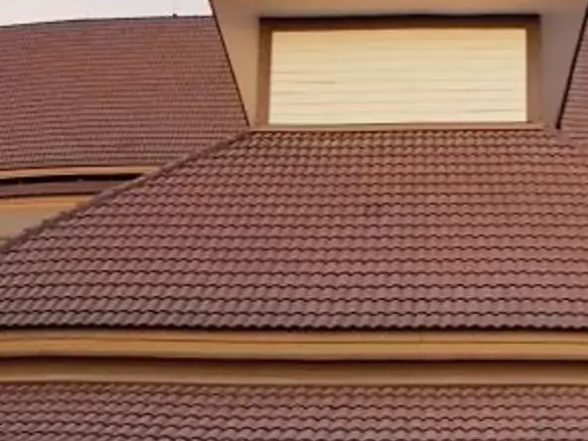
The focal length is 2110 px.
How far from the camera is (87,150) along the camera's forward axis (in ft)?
144

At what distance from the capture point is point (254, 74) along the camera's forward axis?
25.1 meters

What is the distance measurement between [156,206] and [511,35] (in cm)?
453

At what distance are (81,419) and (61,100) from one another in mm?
26578

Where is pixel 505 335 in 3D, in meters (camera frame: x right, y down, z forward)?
(2.01, 1.09, 20.12)

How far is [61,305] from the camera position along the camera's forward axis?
69.5 feet

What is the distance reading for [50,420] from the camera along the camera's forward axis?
19905 millimetres

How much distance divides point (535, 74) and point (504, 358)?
498 cm

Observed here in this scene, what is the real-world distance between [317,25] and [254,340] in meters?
5.24

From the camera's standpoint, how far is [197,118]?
4442 cm

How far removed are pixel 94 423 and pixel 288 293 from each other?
2.46 metres

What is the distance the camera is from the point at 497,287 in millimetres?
20790

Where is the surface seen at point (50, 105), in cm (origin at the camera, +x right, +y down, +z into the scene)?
(-506, -240, 4585)

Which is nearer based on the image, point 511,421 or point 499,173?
point 511,421

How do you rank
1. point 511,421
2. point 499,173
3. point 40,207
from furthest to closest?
point 40,207
point 499,173
point 511,421

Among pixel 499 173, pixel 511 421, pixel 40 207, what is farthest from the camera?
pixel 40 207

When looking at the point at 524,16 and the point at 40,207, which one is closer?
the point at 524,16

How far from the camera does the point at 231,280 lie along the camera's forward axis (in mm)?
21377

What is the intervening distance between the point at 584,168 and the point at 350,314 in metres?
4.06

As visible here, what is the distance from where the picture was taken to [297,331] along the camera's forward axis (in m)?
20.4

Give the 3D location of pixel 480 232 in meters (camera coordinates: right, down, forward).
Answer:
(1.93, 0.12, 21.88)

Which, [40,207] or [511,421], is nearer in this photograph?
[511,421]

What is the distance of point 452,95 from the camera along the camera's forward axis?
79.5 ft
